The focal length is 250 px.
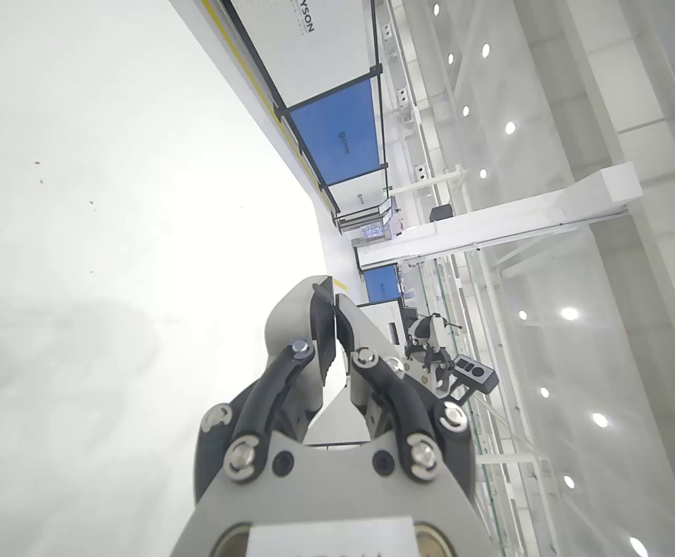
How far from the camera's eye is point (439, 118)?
533.6 cm

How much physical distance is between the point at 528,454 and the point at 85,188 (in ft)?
21.975

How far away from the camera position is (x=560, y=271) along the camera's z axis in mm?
3759

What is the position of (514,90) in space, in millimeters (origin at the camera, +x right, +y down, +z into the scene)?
(2859, -3233, 3697)

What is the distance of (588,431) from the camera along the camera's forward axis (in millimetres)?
3553

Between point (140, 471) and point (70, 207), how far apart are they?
7.12 inches

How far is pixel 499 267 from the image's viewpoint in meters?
5.152

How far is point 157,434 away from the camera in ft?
0.574

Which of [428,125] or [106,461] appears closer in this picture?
[106,461]

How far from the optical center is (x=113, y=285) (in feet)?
0.549

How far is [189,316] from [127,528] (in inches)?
5.92

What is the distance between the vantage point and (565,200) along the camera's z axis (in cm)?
322.6

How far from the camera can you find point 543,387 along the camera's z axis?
4.349 metres

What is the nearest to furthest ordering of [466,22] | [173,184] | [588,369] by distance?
[173,184] < [588,369] < [466,22]

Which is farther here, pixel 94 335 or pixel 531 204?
pixel 531 204

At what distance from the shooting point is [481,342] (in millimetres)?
5507

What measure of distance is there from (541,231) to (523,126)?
1693mm

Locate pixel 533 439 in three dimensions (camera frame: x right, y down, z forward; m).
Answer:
(4.026, 2.930, 4.726)

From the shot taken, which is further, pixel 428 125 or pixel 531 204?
pixel 428 125

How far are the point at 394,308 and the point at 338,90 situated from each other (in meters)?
2.058

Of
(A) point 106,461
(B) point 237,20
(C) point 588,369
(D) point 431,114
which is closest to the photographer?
(A) point 106,461

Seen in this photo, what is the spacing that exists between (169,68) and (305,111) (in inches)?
95.55

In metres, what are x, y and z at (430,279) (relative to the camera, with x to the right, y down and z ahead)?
(2.363, -0.361, 5.867)
